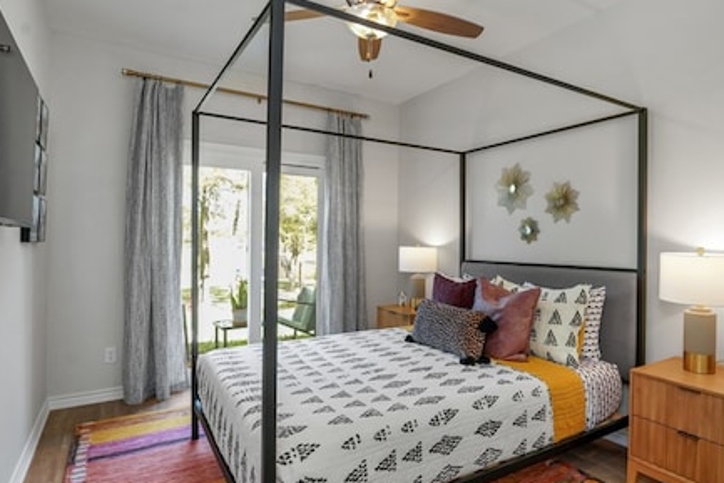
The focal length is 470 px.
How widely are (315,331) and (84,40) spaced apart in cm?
309

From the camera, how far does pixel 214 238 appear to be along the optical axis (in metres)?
4.43

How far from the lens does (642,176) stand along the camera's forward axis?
2.67 m

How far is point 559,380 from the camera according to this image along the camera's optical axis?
7.92 feet

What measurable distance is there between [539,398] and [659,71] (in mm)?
2071

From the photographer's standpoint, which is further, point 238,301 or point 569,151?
point 238,301

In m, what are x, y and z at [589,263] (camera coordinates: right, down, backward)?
(1.57, 0.15, -3.09)

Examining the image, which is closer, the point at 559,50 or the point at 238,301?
the point at 559,50

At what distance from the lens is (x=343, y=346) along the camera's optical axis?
315cm

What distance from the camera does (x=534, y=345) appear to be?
2818 millimetres

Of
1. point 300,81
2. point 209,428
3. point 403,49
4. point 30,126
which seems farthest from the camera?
point 300,81

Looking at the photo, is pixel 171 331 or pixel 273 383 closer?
pixel 273 383

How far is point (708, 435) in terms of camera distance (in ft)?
6.41

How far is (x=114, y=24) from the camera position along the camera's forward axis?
145 inches

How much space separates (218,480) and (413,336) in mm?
1389

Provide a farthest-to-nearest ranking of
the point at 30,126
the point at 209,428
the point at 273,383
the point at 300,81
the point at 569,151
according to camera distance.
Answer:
1. the point at 300,81
2. the point at 569,151
3. the point at 209,428
4. the point at 30,126
5. the point at 273,383

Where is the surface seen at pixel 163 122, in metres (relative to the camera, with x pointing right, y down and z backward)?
(-1.58, -0.96, -4.08)

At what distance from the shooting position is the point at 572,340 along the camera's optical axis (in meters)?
2.65

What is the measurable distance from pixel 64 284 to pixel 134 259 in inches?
20.2

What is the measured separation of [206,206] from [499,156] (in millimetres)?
2597

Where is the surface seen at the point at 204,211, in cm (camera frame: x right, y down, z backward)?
(-136, -27, -440)

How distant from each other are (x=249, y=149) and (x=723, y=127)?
367 cm

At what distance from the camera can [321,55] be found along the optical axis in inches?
160
